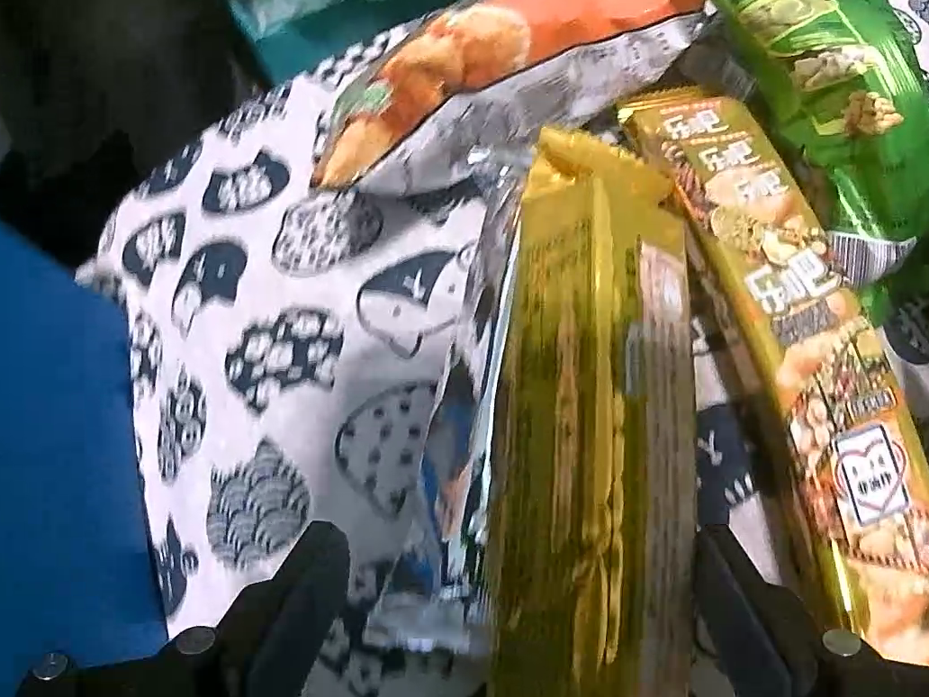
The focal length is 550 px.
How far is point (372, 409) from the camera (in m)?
0.161
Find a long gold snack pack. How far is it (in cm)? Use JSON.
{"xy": [595, 496], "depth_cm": 10.2}
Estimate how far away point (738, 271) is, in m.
0.139
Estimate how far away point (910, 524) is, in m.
0.108
